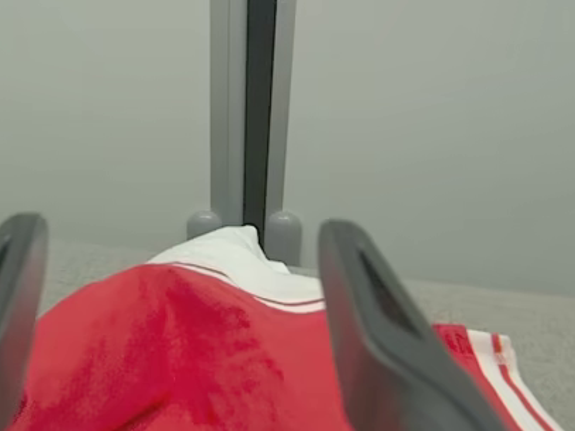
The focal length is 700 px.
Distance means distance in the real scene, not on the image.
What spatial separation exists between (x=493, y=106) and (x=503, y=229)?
0.414ft

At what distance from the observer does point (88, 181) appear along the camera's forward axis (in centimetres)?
74.1

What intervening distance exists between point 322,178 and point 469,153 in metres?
0.144

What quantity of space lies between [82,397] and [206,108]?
49.8cm

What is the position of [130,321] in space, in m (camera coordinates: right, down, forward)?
(-0.065, 0.044, 0.277)

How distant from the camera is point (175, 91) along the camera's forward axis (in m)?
0.702

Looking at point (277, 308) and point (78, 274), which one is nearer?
point (277, 308)

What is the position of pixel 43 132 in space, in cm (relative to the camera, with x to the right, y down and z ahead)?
(-26.3, -9.1, 72.4)

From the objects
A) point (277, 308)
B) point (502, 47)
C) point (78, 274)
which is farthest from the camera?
point (502, 47)

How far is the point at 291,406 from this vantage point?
0.245 m

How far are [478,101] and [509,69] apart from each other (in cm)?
3.8

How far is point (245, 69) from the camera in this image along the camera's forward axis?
70.3 cm

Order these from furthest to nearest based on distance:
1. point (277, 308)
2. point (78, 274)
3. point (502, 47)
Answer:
point (502, 47) > point (78, 274) > point (277, 308)

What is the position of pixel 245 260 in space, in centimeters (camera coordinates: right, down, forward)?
(-2.3, 2.4, 36.8)

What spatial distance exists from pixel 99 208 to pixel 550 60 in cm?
47.0

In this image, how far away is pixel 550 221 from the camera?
0.724 meters

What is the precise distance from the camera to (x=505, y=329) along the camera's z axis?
36.3cm

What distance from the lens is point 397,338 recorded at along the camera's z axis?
0.089m

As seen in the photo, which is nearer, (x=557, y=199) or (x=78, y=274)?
(x=78, y=274)

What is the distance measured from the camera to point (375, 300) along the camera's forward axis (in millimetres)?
96

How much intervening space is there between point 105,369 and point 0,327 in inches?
6.95

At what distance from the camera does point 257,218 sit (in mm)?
751
